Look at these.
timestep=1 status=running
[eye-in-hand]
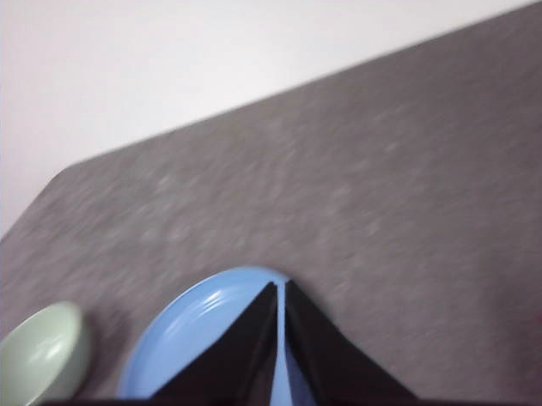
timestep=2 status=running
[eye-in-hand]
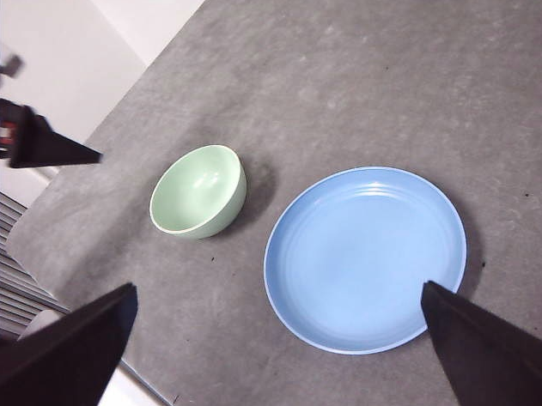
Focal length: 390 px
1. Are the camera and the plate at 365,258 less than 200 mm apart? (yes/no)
no
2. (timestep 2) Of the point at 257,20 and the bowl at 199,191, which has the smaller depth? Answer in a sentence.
The bowl at 199,191 is the nearer one.
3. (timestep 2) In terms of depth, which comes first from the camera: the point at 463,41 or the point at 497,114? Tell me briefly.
The point at 497,114, by the look of it.
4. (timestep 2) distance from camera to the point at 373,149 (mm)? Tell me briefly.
Roughly 471 mm from the viewpoint.
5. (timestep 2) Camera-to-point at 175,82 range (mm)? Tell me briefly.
790 mm or so.
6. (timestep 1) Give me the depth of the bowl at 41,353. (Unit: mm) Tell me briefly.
Close to 491 mm.
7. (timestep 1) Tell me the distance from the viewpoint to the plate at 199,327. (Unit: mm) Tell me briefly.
Close to 407 mm.
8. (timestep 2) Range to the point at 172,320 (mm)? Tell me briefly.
Looks like 465 mm.
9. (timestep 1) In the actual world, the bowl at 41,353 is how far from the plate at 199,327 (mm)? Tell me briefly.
Straight line: 235 mm.
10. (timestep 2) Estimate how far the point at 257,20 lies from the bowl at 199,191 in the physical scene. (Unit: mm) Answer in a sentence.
It comes to 418 mm.
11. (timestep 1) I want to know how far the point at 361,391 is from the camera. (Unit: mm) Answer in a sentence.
It's about 67 mm away.
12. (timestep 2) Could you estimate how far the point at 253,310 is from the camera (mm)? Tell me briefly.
Roughly 423 mm from the viewpoint.
